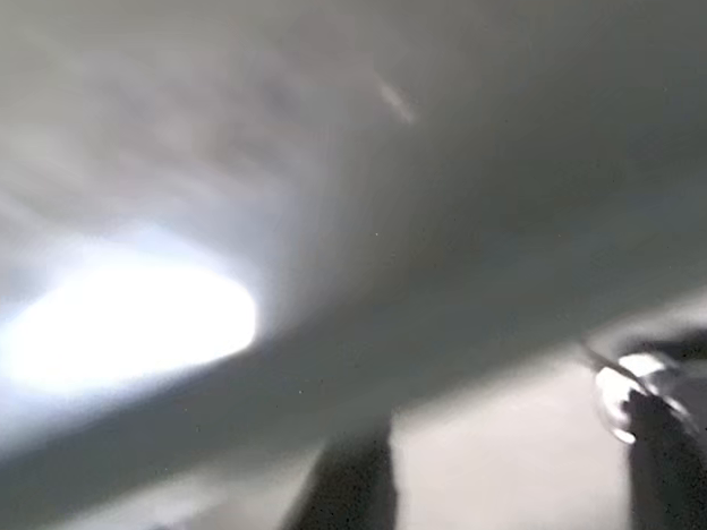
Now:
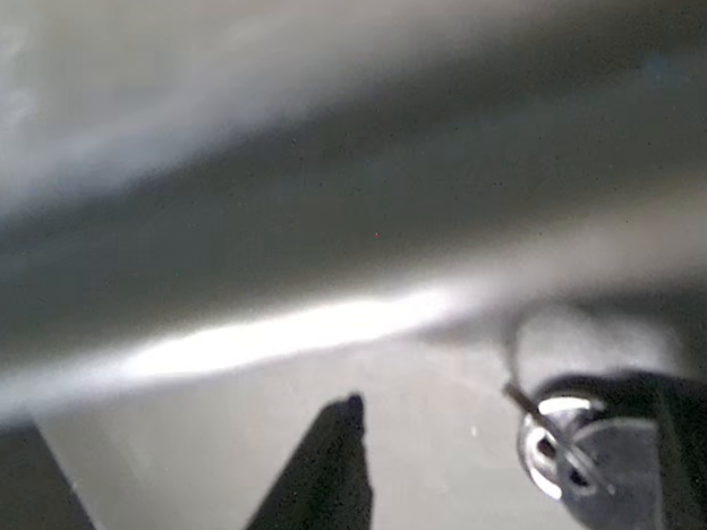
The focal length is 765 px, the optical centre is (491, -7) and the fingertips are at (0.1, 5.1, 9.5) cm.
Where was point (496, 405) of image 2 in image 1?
[579, 378]
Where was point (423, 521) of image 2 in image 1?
[520, 494]
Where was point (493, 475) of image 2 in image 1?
[579, 440]
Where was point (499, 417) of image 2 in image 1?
[581, 389]
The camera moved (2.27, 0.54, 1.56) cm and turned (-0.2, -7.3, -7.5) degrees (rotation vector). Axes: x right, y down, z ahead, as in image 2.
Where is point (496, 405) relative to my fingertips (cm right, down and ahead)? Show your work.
Same point in image 1: (579, 378)
Lens distortion: small
Corrected for the turn = (579, 378) rotated by (0.2, 7.3, 7.5) degrees = (627, 397)
Disparity in x = 627 - 496 = 131 px
Pixels from centre = 627 - 491 = 136 px
Depth = (focal length * move right - pixels from centre * move ahead) / disparity = (765 * 2.27 - 136 * 1.56) / 131 = (1736.55 - 212.16) / 131 = 1524.39 / 131 = 11.6 cm
Right of the camera: about 0.1 cm
Down from the camera: about 5.8 cm
From the fingertips = (right, down, depth) - fingertips = (0.1, 5.8, 11.6) - (0.1, 5.1, 9.5) = (0.0, 0.7, 2.1) cm
Between the fingers? no
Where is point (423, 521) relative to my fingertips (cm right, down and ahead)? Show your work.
Same point in image 1: (520, 494)
Lens distortion: small
Corrected for the turn = (520, 494) rotated by (0.2, 7.3, 7.5) degrees = (552, 500)
Disparity in x = 552 - 423 = 129 px
Pixels from centre = 552 - 491 = 61 px
Depth = (focal length * move right - pixels from centre * move ahead) / disparity = (765 * 2.27 - 61 * 1.56) / 129 = (1736.55 - 95.16) / 129 = 1641.39 / 129 = 12.7 cm
Right of the camera: about -1.2 cm
Down from the camera: about 8.2 cm
From the fingertips = (right, down, depth) - fingertips = (-1.2, 8.2, 12.7) - (0.1, 5.1, 9.5) = (-1.3, 3.1, 3.2) cm
Between the fingers? no
